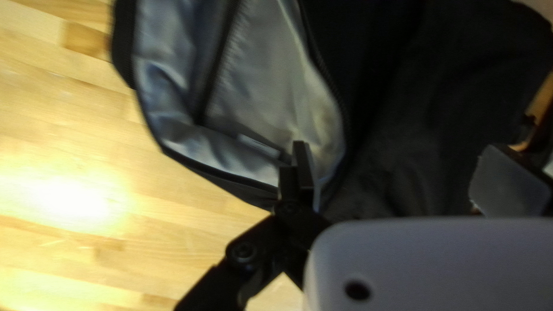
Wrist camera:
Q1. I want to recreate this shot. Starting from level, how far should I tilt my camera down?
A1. 72 degrees

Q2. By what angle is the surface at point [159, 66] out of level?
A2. 27 degrees

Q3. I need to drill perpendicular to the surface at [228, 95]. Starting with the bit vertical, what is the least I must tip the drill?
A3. 5 degrees

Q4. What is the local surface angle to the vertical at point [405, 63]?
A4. 69 degrees

